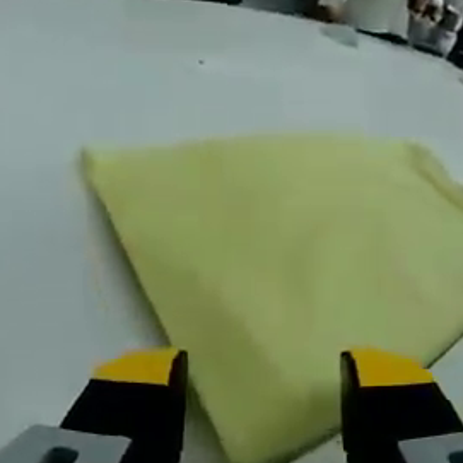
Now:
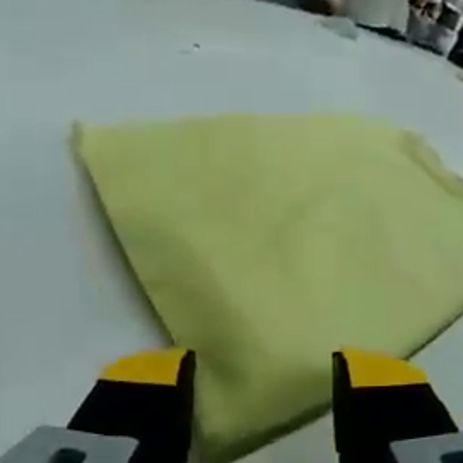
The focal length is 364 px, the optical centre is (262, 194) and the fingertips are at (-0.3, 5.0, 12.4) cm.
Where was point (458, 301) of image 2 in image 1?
out of view
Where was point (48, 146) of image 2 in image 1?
[56, 171]
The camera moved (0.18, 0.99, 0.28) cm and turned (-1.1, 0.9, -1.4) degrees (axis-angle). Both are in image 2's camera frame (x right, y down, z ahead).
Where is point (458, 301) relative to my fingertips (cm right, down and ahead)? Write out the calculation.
Match in image 1: out of view, so can't triangulate
Depth ≈ 20.8 cm
Right of the camera ≈ 13.0 cm
Down from the camera ≈ 7.1 cm
From the fingertips = (right, down, depth) - fingertips = (13.0, 7.1, 20.8) - (-0.3, 5.0, 12.4) = (13.3, 2.1, 8.4) cm
Between the fingers? no
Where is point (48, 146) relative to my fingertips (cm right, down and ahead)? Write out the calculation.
Match in image 1: (56, 171)
Lens distortion: too large to triangulate
Depth ≈ 20.9 cm
Right of the camera ≈ -14.2 cm
Down from the camera ≈ -3.2 cm
From the fingertips = (right, down, depth) - fingertips = (-14.2, -3.2, 20.9) - (-0.3, 5.0, 12.4) = (-13.9, -8.2, 8.5) cm
Between the fingers? no
